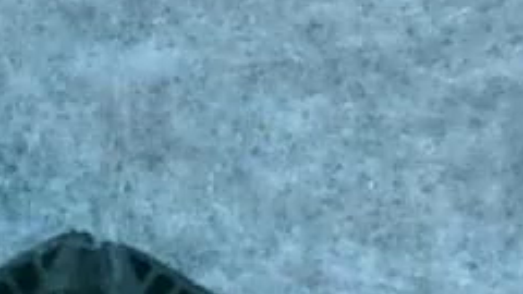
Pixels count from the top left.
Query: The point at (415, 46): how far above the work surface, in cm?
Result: 0.0 centimetres.
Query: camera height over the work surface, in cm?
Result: 15.2 centimetres.
